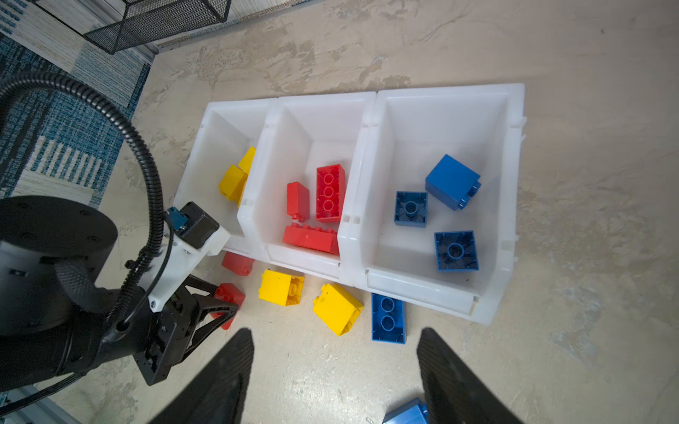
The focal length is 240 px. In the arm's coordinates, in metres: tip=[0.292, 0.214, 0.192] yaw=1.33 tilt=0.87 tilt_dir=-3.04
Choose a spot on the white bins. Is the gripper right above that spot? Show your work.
White bins: pixel (371, 97)
Going straight down, the gripper lands at: (395, 320)
Gap right in the image ≈ 0.000 m
Gap up in the image ≈ 0.195 m
Image right, in the arm's axes = (cos(yaw), sin(yaw)) = (cos(1.33), sin(1.33)) = (0.238, 0.971)
Image up, in the arm's axes = (-sin(yaw), cos(yaw)) = (-0.971, 0.238)
Move = gap right × image right + gap up × image up = 0.000 × (0.238, 0.971) + 0.195 × (-0.971, 0.238) = (-0.189, 0.046) m
Goal = tip + move = (0.292, 0.214) + (-0.189, 0.046) = (0.103, 0.260) m
Distance to move = √((-0.189)² + 0.046²) = 0.195 m
Lined up (within 0.02 m)? 0.195 ≥ 0.02, so no
